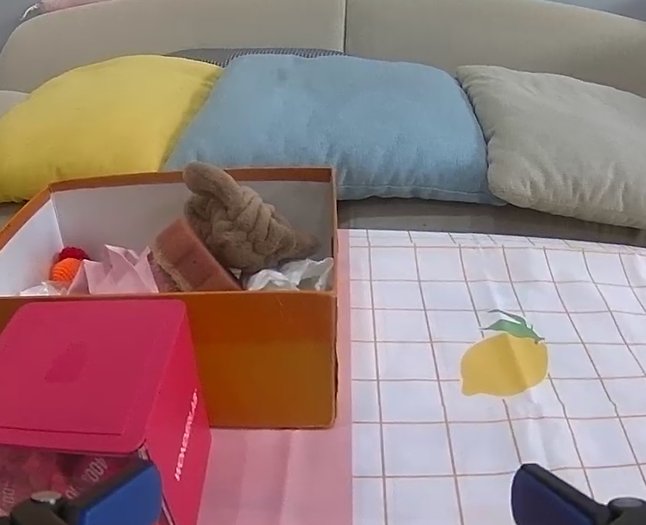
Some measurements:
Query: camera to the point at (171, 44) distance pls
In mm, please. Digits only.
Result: 1278
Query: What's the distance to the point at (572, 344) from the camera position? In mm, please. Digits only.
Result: 471
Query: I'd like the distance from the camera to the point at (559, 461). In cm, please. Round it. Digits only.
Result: 35
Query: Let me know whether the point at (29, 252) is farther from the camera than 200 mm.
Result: yep
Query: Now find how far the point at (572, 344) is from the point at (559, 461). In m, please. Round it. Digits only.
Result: 0.15
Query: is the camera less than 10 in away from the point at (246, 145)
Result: nope
